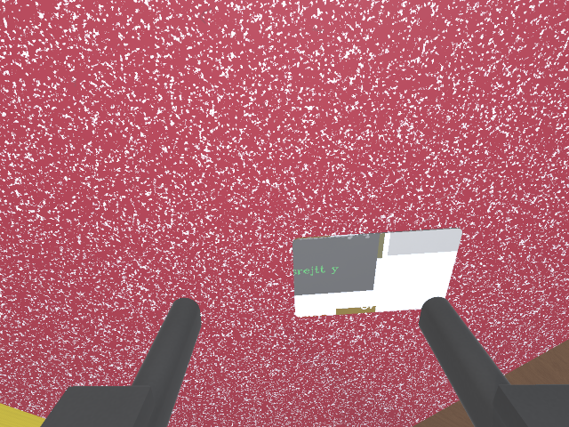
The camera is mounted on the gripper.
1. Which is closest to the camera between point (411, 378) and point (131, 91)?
Point (131, 91)
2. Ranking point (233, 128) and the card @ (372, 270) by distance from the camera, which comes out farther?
The card @ (372, 270)
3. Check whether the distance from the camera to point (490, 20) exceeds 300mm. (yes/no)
No
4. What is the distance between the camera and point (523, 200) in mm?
153mm
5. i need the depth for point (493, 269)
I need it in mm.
173mm
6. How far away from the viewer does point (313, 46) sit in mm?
117mm
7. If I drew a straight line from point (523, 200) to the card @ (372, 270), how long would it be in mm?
79mm
